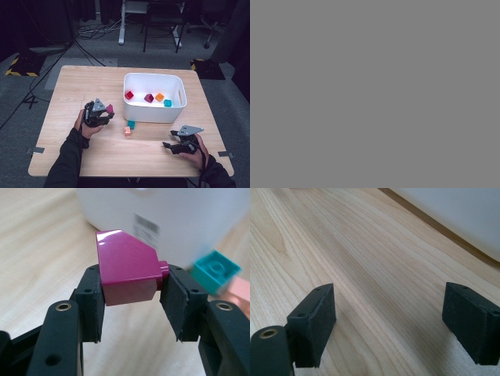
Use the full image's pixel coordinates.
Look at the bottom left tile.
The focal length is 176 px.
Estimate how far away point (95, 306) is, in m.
0.08
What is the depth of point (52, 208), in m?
0.27
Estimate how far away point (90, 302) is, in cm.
7.7
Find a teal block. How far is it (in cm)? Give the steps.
Location: (215, 271)
Endpoints: (201, 258), (227, 283)
Apparent span = sqrt((227 - 201)**2 + (283 - 258)**2) = 36 px
True span ~ 3.4 cm
Distance = focal length * true span / apparent span = 176 * 3.4 / 36 = 16.6 cm
